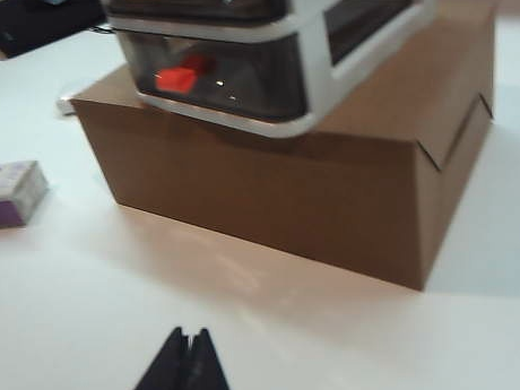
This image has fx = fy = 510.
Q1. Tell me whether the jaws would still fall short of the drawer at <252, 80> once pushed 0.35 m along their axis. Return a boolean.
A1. false

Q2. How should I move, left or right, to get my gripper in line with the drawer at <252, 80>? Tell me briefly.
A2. Right, as far as I can tell.

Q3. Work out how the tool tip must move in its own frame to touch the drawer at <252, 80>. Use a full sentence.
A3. It's 0.011 m right, 0.022 m down and 0.173 m forward in the gripper's frame.

